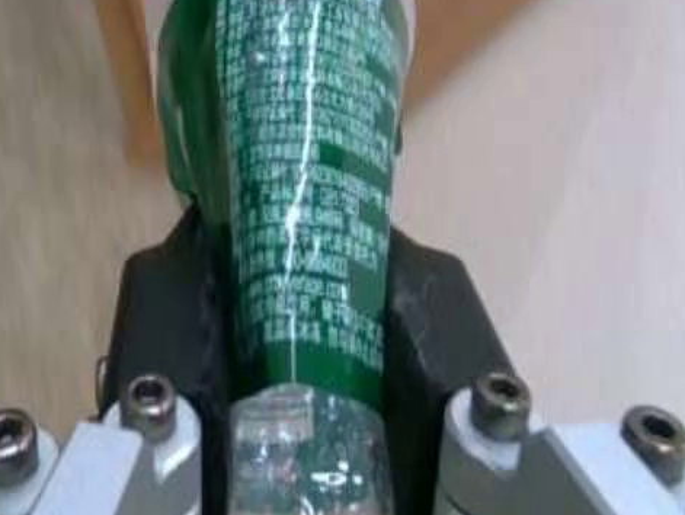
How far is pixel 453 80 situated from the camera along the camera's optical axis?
0.79 metres

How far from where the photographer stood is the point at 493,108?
0.76 m

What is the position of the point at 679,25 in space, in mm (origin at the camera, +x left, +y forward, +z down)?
(-282, 660, -149)

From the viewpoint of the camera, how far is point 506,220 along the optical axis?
753 mm

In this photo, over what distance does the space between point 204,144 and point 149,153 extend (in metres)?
0.53

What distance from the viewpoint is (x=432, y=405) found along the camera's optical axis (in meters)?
0.10

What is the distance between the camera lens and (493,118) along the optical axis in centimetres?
75.8

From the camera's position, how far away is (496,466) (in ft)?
0.29

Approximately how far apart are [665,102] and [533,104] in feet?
0.38

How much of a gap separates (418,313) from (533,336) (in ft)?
2.16

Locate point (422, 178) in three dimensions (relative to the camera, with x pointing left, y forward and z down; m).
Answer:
(-0.084, 0.809, -0.066)

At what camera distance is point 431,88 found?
80.0 centimetres

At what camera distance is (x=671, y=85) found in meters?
0.66

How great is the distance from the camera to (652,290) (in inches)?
26.59

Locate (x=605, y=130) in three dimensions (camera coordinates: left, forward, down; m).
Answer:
(-0.235, 0.696, -0.088)
